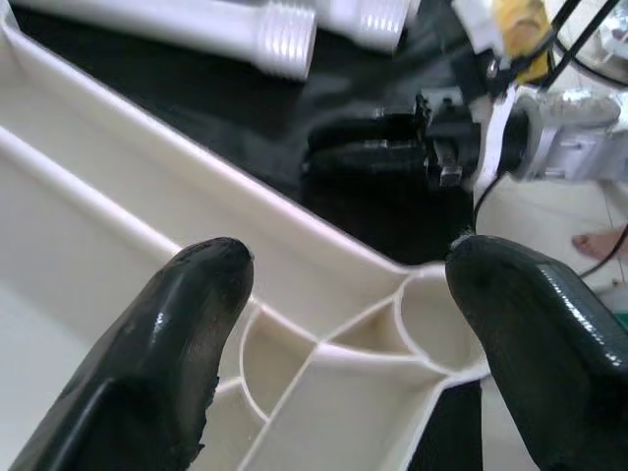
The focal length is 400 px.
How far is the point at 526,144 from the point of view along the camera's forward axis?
0.255 metres

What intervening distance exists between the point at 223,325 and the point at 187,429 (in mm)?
22

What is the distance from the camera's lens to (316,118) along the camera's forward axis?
307 millimetres

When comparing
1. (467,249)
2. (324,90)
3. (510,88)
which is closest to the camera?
(467,249)

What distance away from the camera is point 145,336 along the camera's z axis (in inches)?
2.38

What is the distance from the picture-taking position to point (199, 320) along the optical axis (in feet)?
0.218

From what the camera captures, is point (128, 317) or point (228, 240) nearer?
point (128, 317)

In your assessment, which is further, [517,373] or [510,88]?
[510,88]

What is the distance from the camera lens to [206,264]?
0.256ft

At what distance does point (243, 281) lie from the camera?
0.308 ft

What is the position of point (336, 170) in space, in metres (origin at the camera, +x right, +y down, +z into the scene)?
(0.015, -0.044, 0.266)

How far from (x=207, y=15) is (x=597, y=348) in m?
0.312

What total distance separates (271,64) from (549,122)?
0.650 feet

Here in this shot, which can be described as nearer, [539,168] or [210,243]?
[210,243]

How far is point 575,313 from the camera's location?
62 millimetres

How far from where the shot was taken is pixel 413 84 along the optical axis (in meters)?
0.346

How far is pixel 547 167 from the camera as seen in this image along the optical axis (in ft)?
0.844

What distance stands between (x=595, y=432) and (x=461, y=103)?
0.743 ft

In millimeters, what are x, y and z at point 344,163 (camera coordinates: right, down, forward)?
(20, -48, 262)

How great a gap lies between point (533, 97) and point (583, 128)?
0.036 m

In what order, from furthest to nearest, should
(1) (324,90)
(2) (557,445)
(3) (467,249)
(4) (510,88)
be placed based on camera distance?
1. (1) (324,90)
2. (4) (510,88)
3. (3) (467,249)
4. (2) (557,445)

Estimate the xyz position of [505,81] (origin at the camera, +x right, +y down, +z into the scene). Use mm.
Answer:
(110, -89, 224)

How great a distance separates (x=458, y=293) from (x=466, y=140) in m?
0.182
